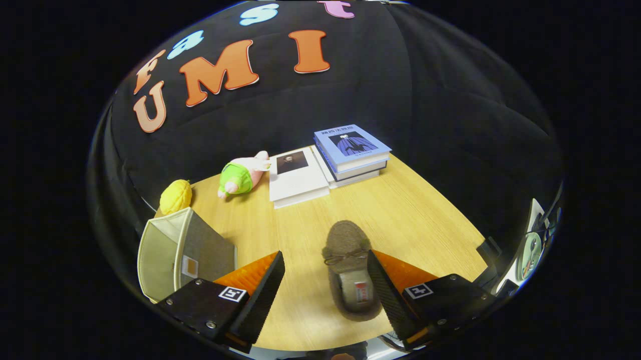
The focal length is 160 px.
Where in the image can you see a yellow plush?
[177,196]

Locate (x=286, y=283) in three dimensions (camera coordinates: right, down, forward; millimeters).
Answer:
(-75, 217, 261)

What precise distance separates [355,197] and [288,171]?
8.85 inches

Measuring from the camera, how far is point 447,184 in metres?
0.741

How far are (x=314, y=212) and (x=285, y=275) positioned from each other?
7.31 inches

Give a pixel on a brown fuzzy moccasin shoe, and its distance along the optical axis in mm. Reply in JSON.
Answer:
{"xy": [348, 265], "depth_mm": 204}

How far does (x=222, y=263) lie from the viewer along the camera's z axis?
24.8 centimetres

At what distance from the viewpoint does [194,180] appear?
0.693m

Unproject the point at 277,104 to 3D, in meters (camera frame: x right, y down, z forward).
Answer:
(-0.204, -0.402, 0.600)

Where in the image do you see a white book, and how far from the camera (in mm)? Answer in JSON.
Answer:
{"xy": [295, 180], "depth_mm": 457}

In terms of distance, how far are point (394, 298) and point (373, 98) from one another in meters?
0.858

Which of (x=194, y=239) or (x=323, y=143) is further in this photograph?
(x=323, y=143)

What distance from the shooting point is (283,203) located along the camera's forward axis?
420 millimetres

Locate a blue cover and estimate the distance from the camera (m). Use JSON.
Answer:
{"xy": [350, 149], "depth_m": 0.427}

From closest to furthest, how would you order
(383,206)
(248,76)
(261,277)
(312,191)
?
(261,277) → (383,206) → (312,191) → (248,76)

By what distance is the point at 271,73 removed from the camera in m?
0.491

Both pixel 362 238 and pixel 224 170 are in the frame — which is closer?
pixel 362 238

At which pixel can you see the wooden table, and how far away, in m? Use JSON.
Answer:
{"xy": [415, 219], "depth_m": 0.329}

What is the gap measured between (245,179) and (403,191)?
0.445 metres

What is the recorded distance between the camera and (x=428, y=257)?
0.823ft

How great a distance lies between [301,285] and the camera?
10.08 inches

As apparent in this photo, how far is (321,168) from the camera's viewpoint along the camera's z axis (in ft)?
1.652
